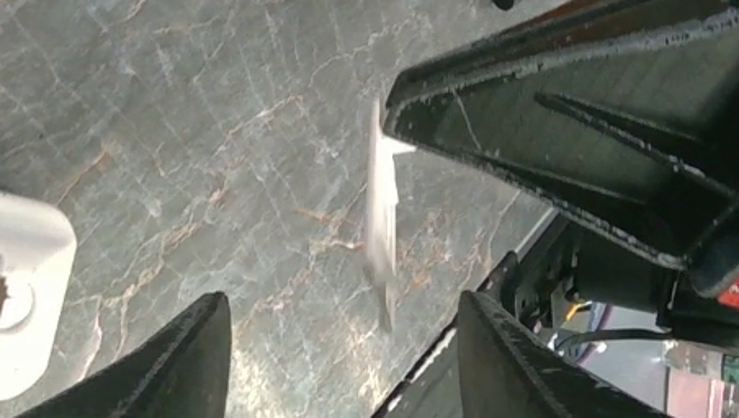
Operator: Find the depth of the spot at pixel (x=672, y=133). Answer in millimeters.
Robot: 163 mm
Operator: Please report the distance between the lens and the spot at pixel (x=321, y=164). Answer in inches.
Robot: 10.9 in
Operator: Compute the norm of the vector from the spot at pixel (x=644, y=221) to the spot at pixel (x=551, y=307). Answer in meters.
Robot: 0.309 m
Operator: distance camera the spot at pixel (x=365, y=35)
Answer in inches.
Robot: 11.3 in
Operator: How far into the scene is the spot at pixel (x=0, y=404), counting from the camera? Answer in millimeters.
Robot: 181 mm
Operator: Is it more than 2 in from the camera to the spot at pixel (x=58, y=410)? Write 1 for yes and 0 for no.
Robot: 1
